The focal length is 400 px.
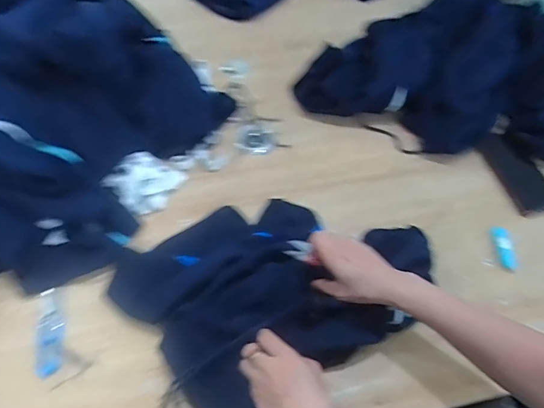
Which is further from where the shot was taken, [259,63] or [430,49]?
[259,63]

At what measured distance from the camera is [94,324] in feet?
1.78

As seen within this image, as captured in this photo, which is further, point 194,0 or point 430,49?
point 194,0

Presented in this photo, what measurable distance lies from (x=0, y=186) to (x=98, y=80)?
0.645 ft

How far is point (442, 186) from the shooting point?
65.6 centimetres

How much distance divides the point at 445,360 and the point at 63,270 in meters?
0.55

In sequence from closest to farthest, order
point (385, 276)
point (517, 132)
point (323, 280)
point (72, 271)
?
point (385, 276) → point (323, 280) → point (72, 271) → point (517, 132)

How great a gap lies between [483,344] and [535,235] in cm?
27.2

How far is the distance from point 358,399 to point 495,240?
0.32m

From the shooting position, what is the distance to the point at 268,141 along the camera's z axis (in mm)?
724

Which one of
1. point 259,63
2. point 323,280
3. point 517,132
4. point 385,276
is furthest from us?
point 259,63

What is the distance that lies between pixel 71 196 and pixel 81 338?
19.9 centimetres

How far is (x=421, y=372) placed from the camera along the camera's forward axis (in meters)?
0.50

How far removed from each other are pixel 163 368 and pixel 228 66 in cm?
59.6

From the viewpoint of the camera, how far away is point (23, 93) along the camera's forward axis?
0.56 metres

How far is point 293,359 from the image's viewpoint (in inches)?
17.04

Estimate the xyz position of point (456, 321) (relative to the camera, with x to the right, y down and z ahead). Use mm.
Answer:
(203, 130, 426)

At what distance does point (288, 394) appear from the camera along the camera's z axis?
1.331 ft

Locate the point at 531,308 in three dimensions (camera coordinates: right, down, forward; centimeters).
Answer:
(35.9, 14.5, 53.5)

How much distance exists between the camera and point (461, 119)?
2.288 ft

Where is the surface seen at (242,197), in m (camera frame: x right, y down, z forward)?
(-0.049, -0.010, 0.669)

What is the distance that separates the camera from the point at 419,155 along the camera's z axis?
0.69 meters

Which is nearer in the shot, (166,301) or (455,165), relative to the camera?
(166,301)
